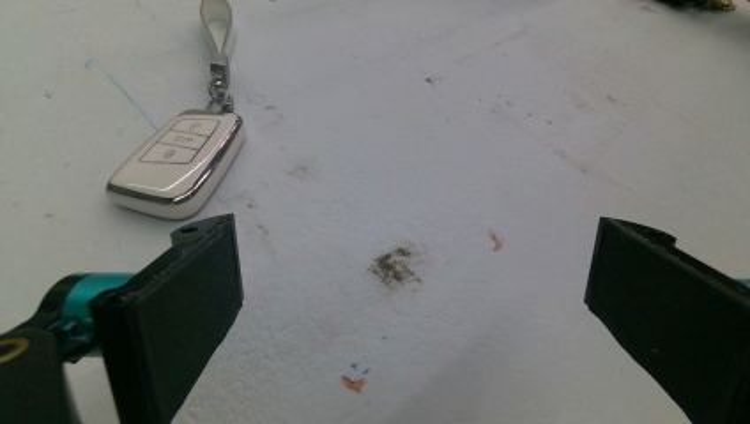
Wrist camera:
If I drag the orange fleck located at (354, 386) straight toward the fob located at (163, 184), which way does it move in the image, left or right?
left

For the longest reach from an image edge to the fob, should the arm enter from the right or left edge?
right

